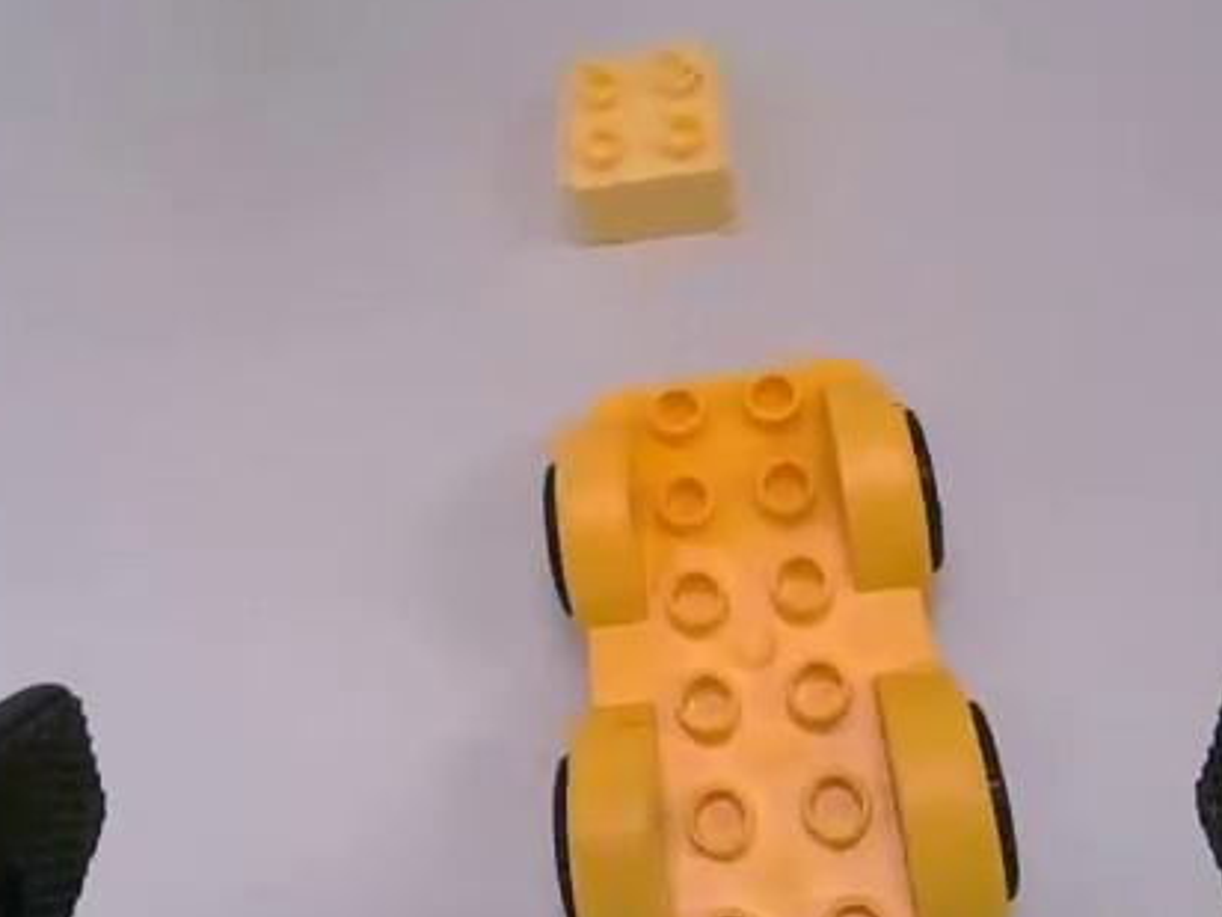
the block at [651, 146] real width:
1.3 inches.
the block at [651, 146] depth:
9.0 inches.
